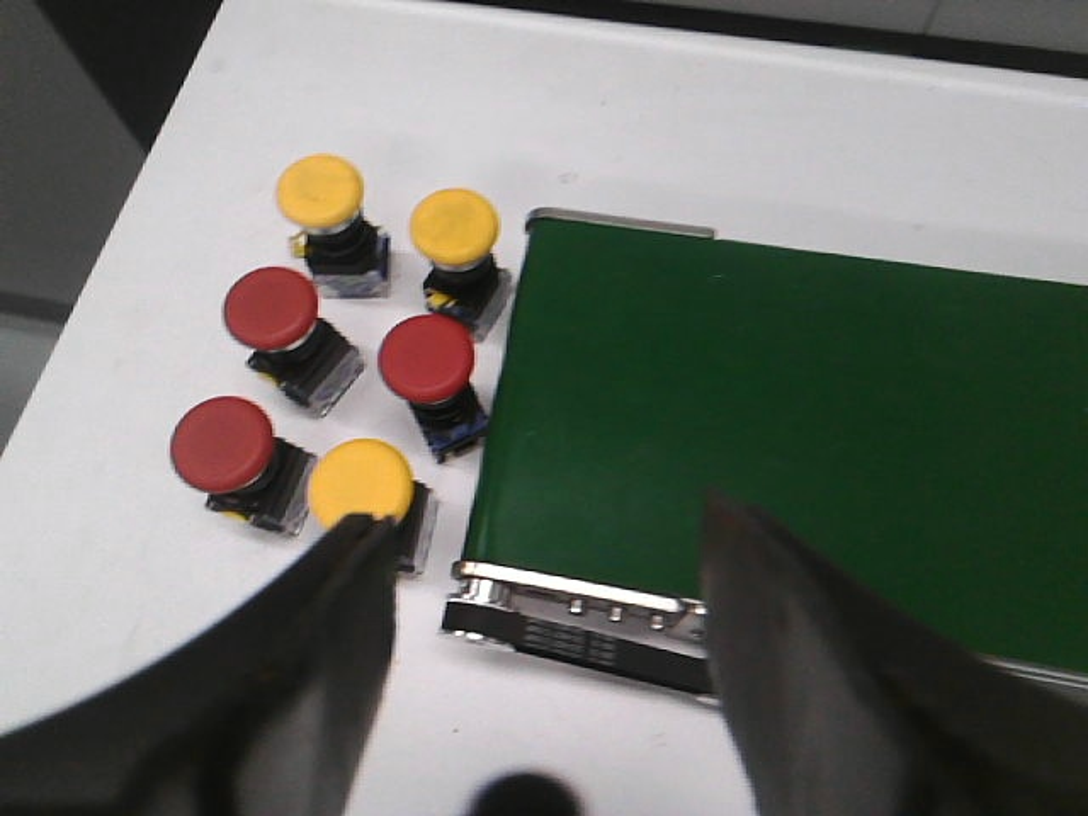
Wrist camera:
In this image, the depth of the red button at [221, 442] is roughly 31.2 cm.
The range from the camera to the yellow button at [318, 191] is 35.9 cm.
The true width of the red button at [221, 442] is 3.7 cm.
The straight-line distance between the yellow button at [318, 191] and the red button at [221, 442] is 11.7 cm.
